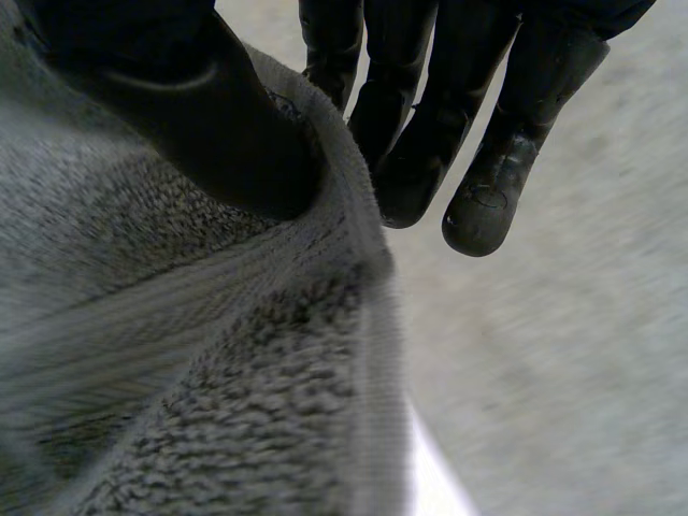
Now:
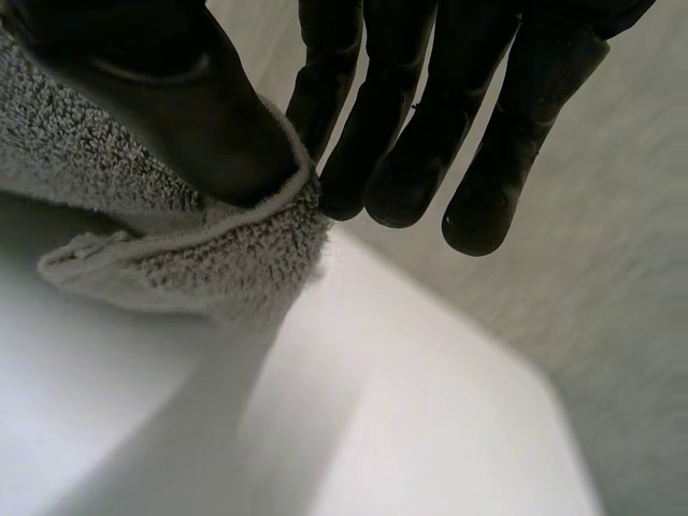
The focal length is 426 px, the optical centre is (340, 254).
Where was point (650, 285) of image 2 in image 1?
out of view
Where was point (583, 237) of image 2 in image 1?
[616, 477]
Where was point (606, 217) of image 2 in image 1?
[652, 470]
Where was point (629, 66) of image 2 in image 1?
out of view
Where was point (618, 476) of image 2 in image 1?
out of view
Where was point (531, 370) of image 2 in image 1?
out of view
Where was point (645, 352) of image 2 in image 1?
out of view
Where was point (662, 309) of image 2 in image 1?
out of view
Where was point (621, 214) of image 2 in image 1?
[673, 476]
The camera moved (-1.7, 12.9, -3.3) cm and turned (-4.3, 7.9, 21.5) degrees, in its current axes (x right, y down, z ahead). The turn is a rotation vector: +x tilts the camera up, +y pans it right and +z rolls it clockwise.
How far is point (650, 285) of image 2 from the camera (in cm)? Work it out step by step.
In image 1: out of view, so can't triangulate
Depth ≈ 59.4 cm
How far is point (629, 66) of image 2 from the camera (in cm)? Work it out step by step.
In image 1: out of view, so can't triangulate
Depth ≈ 54.1 cm
